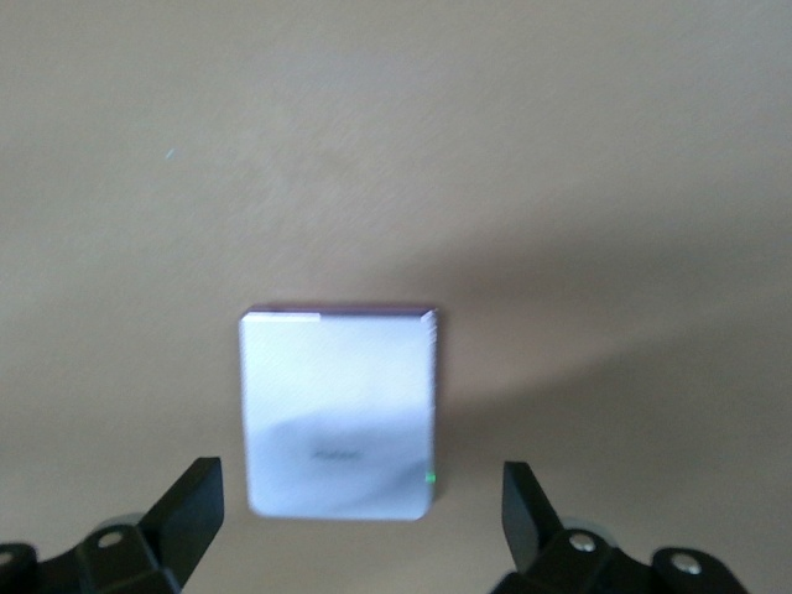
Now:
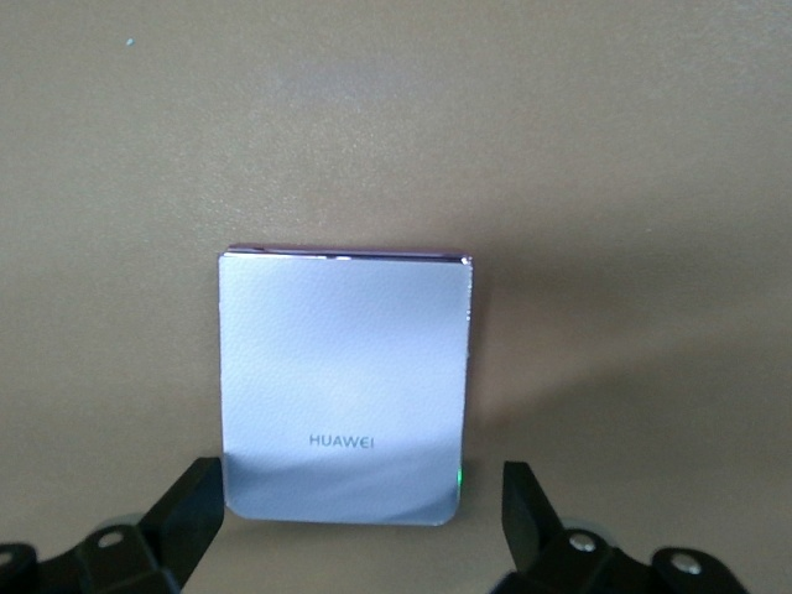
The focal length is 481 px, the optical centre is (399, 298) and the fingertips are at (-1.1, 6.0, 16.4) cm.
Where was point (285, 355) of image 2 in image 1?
[292, 391]
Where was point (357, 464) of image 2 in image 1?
[350, 473]
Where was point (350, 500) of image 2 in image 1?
[346, 501]
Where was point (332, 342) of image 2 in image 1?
[327, 381]
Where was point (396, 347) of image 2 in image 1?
[376, 383]
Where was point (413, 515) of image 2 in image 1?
[396, 511]
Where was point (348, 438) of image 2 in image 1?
[342, 453]
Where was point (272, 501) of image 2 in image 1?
[286, 502]
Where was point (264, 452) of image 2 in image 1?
[279, 464]
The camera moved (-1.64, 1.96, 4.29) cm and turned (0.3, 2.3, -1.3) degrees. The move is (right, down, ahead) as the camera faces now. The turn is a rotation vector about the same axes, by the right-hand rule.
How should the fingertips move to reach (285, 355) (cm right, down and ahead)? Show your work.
Match in image 1: (292, 391)
Lens distortion: small
With the camera's turn undone = (292, 391) rotated by (-0.3, -2.3, 1.3) degrees = (269, 392)
Parallax in y = 392 − 355 = 37 px
Pixels from centre = 392 − 298 = 94 px
Depth = (focal length × move down − pixels from centre × move ahead) / parallax = (481 × 1.96 − 94 × 4.29) / 37 = (942.76 − 403.26) / 37 = 539.5 / 37 = 14.6 cm
Right of the camera = (x − centre x) × depth / focal length = (285 − 399) × 14.6 / 481 = -3.5 cm
Down from the camera = (y − centre y) × depth / focal length = (355 − 298) × 14.6 / 481 = 1.7 cm
Offset = (right, down, depth) − fingertips = (-3.5, 1.7, 14.6) − (-1.1, 6.0, 16.4) = (-2.4, -4.3, -1.8) cm
Would the fingertips close on that exact spot? no
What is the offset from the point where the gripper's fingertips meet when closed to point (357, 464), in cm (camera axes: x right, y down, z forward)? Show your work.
Match in image 1: (350, 473)
Lens distortion: small
With the camera's turn undone = (350, 473) rotated by (-0.3, -2.3, 1.3) degrees = (326, 475)
Parallax in x = 326 − 357 = -31 px
Pixels from centre = 326 − 399 = -73 px
Depth = (focal length × move right − pixels from centre × move ahead) / parallax = (481 × (-1.64) − (-73) × 4.29) / (-31) = (-788.84 − (-313.17)) / (-31) = -475.67 / (-31) = 15.3 cm
Right of the camera = (x − centre x) × depth / focal length = (357 − 399) × 15.3 / 481 = -1.3 cm
Down from the camera = (y − centre y) × depth / focal length = (464 − 298) × 15.3 / 481 = 5.3 cm
Offset = (right, down, depth) − fingertips = (-1.3, 5.3, 15.3) − (-1.1, 6.0, 16.4) = (-0.2, -0.7, -1.1) cm
Would the fingertips close on that exact spot? yes
